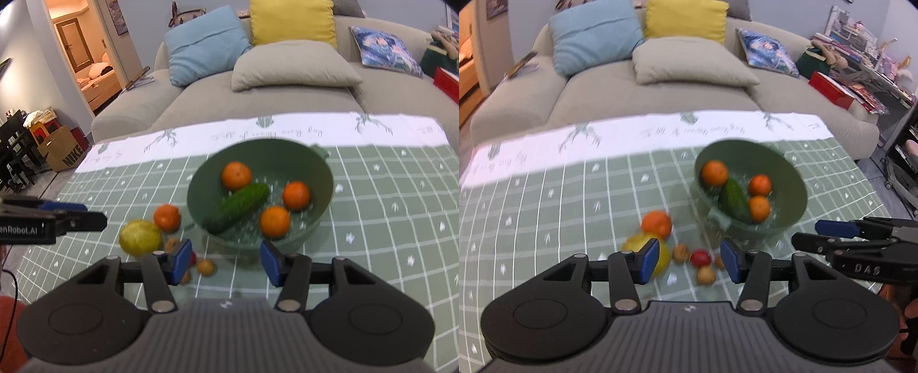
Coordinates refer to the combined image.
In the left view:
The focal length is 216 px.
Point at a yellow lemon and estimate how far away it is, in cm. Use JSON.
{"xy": [140, 237], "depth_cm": 29.2}
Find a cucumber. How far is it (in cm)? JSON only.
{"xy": [238, 208], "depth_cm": 27.1}
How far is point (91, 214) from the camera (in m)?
0.157
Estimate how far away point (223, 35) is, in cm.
85.4
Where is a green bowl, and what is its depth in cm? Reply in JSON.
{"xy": [272, 154], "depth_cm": 34.8}
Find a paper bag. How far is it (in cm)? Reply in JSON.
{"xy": [63, 152], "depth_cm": 152.2}
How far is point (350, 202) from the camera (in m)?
0.307
